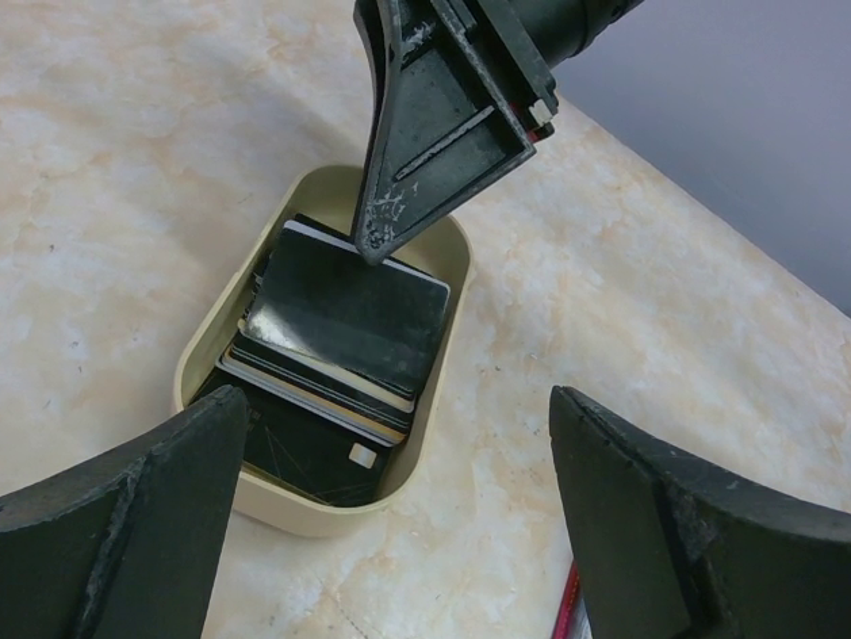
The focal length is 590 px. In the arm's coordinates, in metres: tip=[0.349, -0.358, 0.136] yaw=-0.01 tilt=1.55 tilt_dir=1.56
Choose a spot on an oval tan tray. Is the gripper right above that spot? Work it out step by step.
Oval tan tray: pixel (324, 192)
Spot straight below the gripper: (320, 518)
Gap right in the picture: about -0.014 m
Gap up in the picture: about 0.180 m
Picture right, in the arm's axes = (cos(yaw), sin(yaw)) = (cos(-0.01), sin(-0.01)) = (1.000, -0.010)
Picture up, in the arm's axes = (-sin(yaw), cos(yaw)) = (0.010, 1.000)
Move = gap right * picture right + gap up * picture up = -0.014 * (1.000, -0.010) + 0.180 * (0.010, 1.000) = (-0.012, 0.180) m
Target = tip + move = (0.349, -0.358) + (-0.012, 0.180) = (0.337, -0.178) m
Distance to move = sqrt((-0.012)^2 + 0.180^2) = 0.180 m
Lined up (within 0.02 m)? 0.180 >= 0.02, so no
